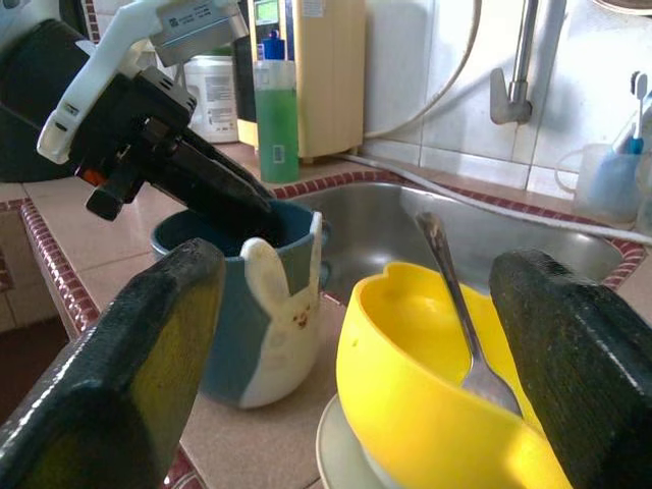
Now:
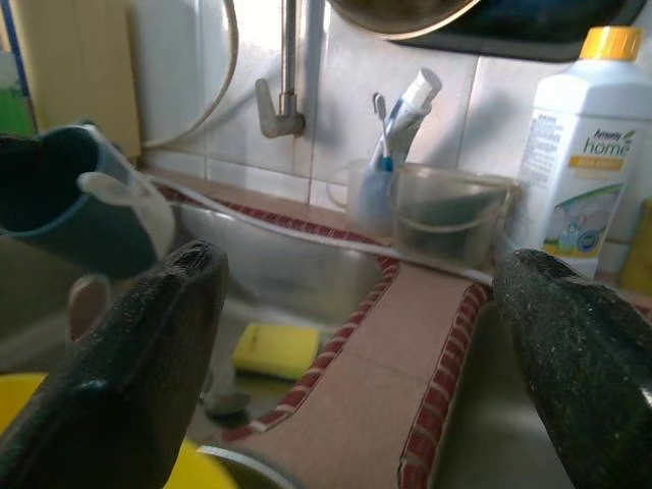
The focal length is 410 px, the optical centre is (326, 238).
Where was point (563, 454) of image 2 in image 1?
on the gripper
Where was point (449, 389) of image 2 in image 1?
out of view
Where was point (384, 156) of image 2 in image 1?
[634, 137]
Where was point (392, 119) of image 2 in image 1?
[650, 98]
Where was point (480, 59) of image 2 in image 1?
out of view
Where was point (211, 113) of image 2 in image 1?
[434, 104]
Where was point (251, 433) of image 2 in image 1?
hidden
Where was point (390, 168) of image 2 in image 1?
[639, 151]
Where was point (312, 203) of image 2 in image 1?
[529, 189]
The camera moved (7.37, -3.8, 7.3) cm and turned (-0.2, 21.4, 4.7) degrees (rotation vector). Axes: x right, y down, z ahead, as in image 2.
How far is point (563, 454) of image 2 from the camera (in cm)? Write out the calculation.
Match in image 1: it moves with the camera, so can't triangulate
Depth ~ 7.2 cm
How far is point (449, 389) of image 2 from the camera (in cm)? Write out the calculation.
Match in image 1: out of view, so can't triangulate
Depth ~ 27.6 cm
